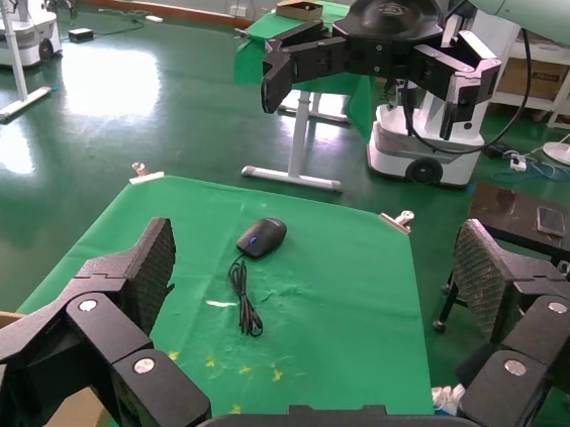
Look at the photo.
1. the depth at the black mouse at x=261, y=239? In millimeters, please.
That's 822 millimeters.
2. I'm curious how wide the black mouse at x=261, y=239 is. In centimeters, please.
It measures about 6.3 centimeters.
